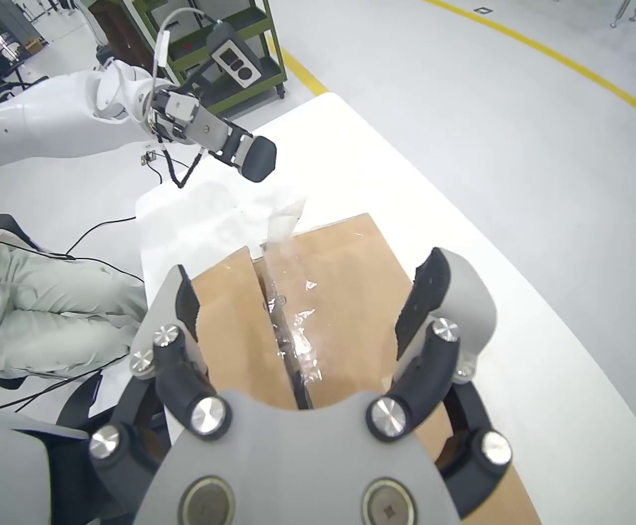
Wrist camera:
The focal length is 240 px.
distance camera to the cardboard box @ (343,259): 23.6 centimetres.
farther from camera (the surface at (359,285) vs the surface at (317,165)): The surface at (317,165).
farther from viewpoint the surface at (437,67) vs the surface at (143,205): The surface at (437,67).
